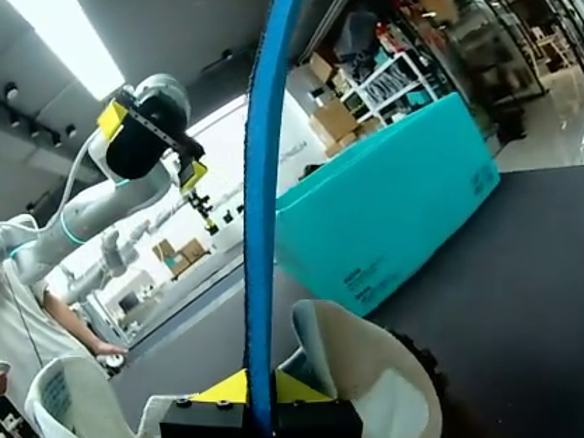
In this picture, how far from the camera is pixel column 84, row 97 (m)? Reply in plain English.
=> 2.83 m.
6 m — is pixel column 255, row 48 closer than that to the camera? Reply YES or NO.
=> YES
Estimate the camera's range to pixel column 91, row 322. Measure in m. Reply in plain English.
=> The camera is 1.62 m from pixel column 91, row 322.
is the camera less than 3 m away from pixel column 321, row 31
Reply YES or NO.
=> NO
